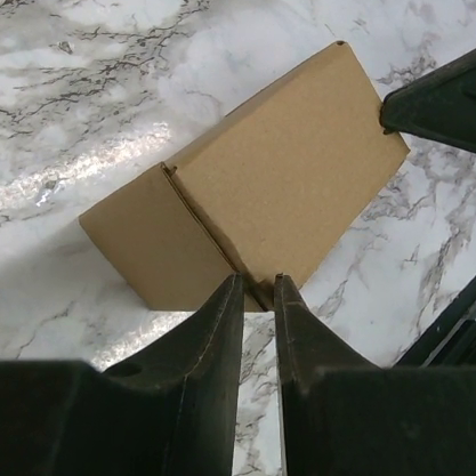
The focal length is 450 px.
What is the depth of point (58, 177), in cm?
21.1
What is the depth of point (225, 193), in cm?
14.5
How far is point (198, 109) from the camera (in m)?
0.263
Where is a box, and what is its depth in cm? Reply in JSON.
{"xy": [259, 196], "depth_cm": 15.3}
